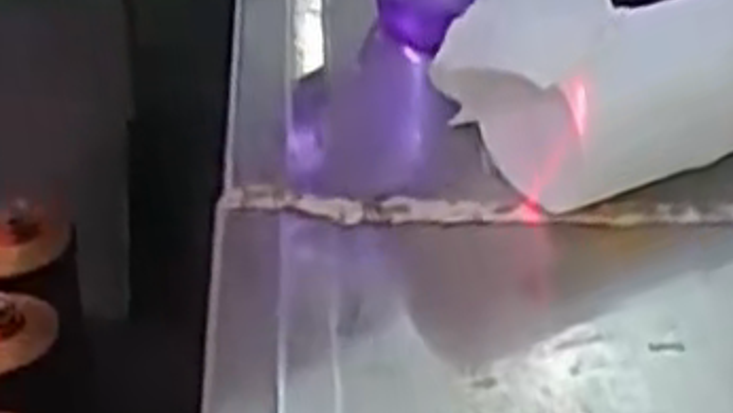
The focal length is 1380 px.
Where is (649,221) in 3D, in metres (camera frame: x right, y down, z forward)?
(0.115, 0.006, 0.557)

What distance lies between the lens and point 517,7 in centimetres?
55.1

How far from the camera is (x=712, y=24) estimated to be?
55.9cm

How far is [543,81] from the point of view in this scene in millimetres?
530

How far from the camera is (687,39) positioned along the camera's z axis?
1.816 feet

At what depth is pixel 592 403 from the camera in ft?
1.546

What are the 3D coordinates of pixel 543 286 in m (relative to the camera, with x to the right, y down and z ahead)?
(0.067, 0.031, 0.520)

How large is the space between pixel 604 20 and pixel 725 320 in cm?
12.8

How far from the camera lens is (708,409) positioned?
0.475 meters

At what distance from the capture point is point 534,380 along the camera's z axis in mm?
477

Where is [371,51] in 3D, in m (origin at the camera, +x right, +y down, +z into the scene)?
(0.003, -0.074, 0.668)

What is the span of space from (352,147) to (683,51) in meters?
0.178

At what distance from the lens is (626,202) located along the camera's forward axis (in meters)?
0.558

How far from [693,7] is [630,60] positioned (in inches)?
1.99

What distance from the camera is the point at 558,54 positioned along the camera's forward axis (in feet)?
1.754
